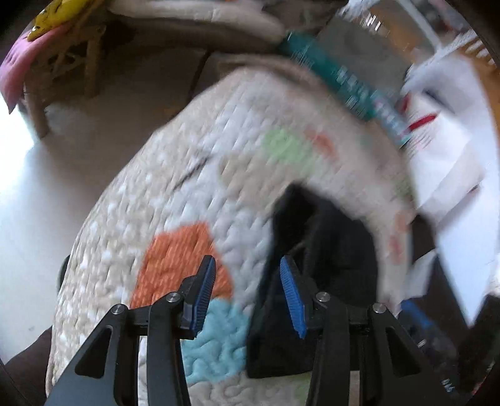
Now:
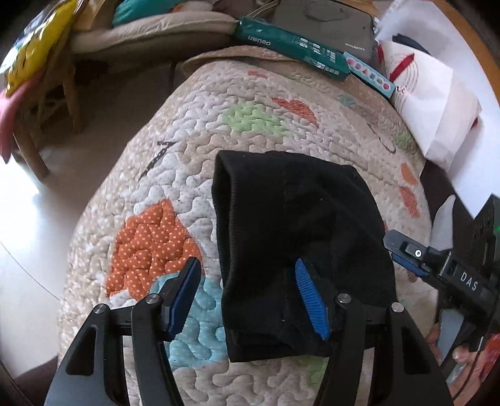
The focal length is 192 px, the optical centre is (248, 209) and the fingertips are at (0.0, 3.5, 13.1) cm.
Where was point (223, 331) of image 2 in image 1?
[243, 350]
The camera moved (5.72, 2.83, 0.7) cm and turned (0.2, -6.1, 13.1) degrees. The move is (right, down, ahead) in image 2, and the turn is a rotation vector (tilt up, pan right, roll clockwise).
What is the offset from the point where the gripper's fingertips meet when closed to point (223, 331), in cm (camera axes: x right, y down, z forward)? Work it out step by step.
Match in image 1: (243, 350)
Lens distortion: too large to triangulate
Depth by eye ≈ 12.8 cm
Right of the camera ≈ -1.9 cm
Down from the camera ≈ 9.6 cm
From the fingertips = (right, down, depth) - fingertips = (-1.9, 9.6, 12.8) - (0.0, 3.5, 13.1) = (-1.9, 6.1, -0.3) cm
If I closed now, would that point be between the fingertips? no
